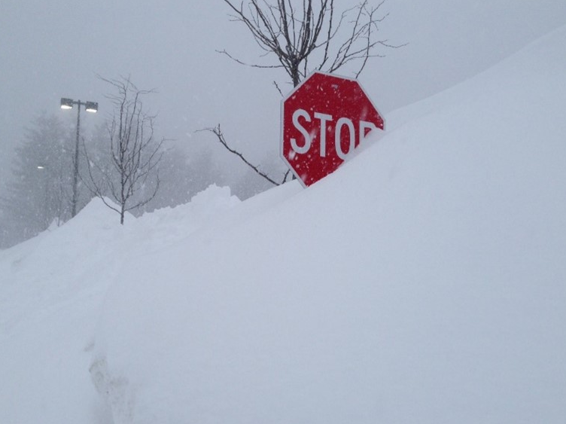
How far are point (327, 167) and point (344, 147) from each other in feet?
0.85

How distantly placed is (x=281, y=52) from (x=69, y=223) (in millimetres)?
7229

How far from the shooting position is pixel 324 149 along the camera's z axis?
289 cm

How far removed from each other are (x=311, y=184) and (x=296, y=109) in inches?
23.0

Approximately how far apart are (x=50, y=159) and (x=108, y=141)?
4895 mm

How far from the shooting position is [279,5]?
4431mm

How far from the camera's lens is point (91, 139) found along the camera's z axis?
32.9m

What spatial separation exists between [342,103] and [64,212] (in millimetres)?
27432

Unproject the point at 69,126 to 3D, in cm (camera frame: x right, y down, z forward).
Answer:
(-2051, -820, 3450)

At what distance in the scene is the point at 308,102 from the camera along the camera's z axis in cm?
279

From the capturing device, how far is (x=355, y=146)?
122 inches

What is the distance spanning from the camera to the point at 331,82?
2889 millimetres

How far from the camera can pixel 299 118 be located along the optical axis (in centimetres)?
277

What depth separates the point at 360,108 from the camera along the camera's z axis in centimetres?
302

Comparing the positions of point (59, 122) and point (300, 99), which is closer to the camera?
point (300, 99)

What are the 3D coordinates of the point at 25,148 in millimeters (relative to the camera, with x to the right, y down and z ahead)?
(-21959, -5402, 30590)

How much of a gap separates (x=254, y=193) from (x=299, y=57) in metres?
37.6

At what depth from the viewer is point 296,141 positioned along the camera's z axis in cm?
276

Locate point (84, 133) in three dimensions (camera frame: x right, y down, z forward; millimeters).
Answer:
(-17988, -7120, 32560)
